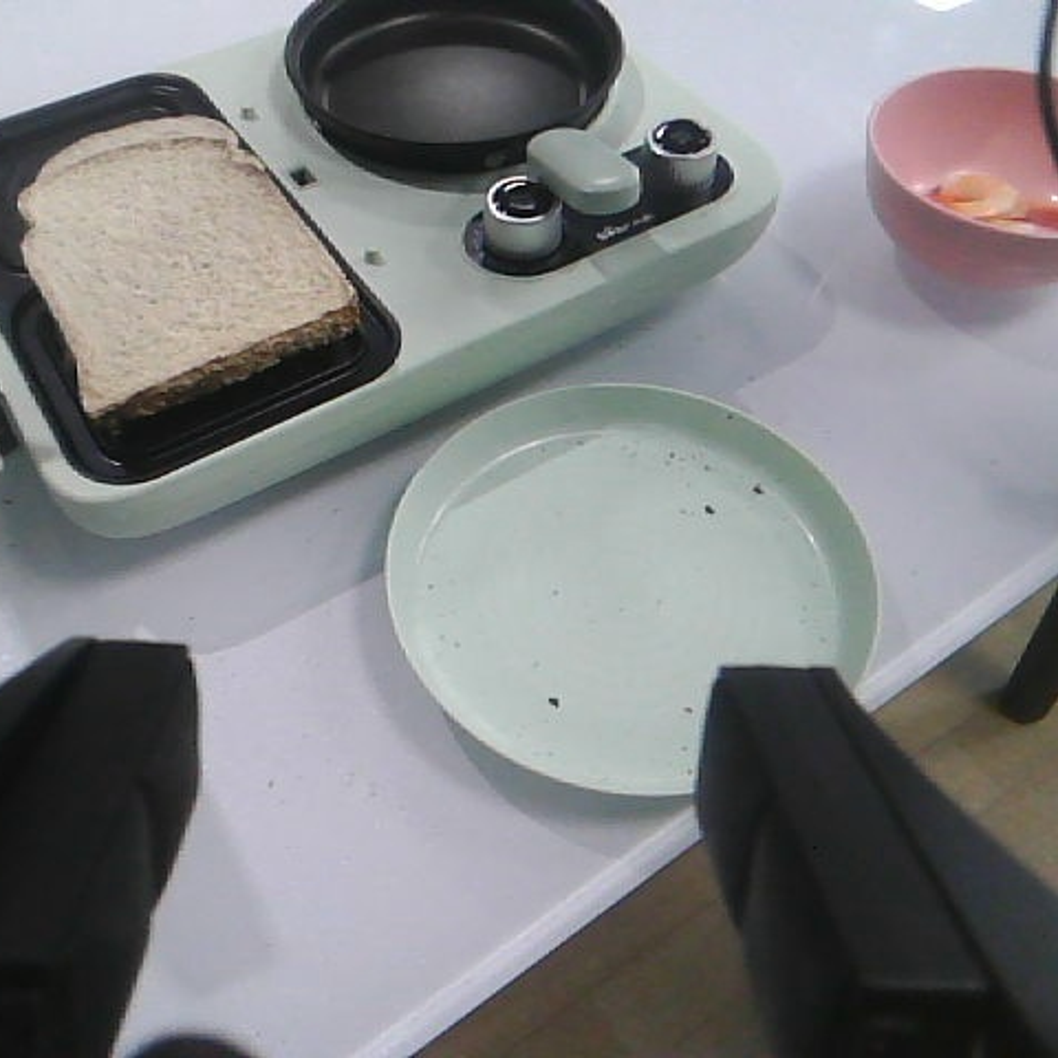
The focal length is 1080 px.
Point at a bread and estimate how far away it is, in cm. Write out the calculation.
Location: (179, 270)
Edges: (49, 304), (290, 207)
Apparent size = sqrt((290 - 49)**2 + (304 - 207)**2) = 260 px
True size ~ 10.3 cm
Depth = focal length * true size / apparent size = 1080 * 10.3 / 260 = 42.8 cm
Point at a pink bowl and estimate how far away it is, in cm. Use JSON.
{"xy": [948, 122], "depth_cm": 56.0}
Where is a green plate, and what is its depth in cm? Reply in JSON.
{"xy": [605, 545], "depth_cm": 43.9}
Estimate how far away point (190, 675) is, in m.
0.11
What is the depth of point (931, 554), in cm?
44.0
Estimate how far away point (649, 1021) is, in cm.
105.3
